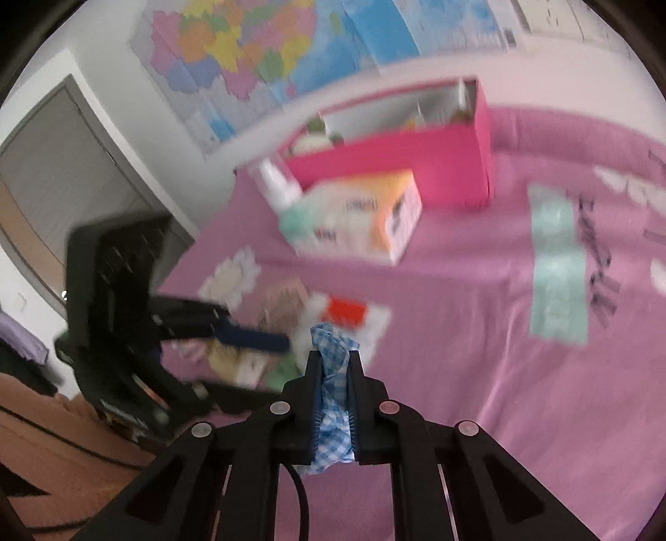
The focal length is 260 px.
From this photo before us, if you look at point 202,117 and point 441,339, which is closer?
point 441,339

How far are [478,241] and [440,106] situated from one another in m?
0.170

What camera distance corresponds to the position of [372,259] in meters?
0.226

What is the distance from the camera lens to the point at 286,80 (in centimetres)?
37.5

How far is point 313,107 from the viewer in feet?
1.362

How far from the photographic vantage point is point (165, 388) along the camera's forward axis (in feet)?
0.320

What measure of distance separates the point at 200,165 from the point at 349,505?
105.1cm

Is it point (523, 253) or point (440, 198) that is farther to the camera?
point (440, 198)

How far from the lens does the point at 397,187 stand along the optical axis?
0.678 feet

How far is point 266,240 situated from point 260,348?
219 millimetres

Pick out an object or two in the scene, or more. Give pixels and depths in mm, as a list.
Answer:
- pink box [400, 154]: 213 mm
- white bottle [279, 183]: 271 mm
- blue checked scrunchie [333, 375]: 106 mm

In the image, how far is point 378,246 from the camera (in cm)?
20.9

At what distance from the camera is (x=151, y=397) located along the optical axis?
92 mm

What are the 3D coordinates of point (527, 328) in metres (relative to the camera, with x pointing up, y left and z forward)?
(-0.023, -0.124, 0.129)

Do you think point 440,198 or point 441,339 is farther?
point 440,198

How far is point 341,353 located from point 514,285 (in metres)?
0.136

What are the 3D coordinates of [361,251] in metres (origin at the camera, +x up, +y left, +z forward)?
(0.037, -0.023, 0.226)

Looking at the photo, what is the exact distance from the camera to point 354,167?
25.2 centimetres
